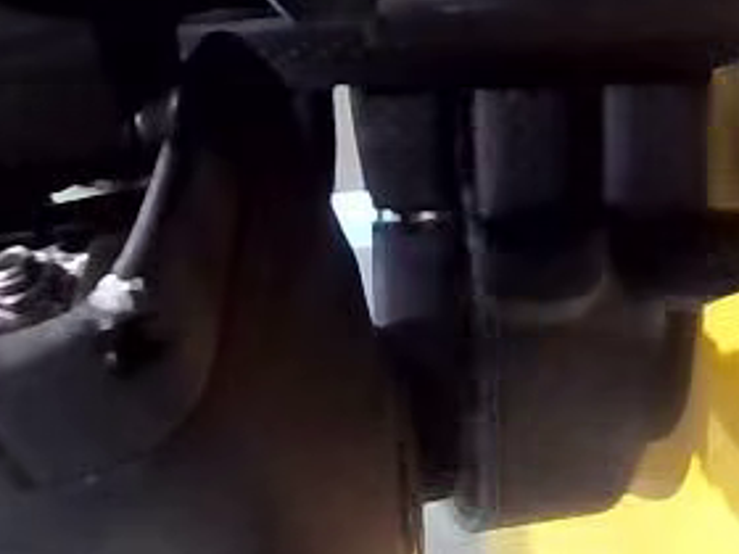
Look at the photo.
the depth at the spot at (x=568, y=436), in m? Approximately 0.103 meters.
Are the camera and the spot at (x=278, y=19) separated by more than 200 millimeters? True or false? false
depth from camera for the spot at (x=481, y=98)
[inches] Somewhere near 3.5 inches.
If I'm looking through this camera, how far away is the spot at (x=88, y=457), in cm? That's 5.8 centimeters.
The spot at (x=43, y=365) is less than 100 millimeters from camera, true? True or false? true
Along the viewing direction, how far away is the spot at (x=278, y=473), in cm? Somewhere near 6.9 centimeters.
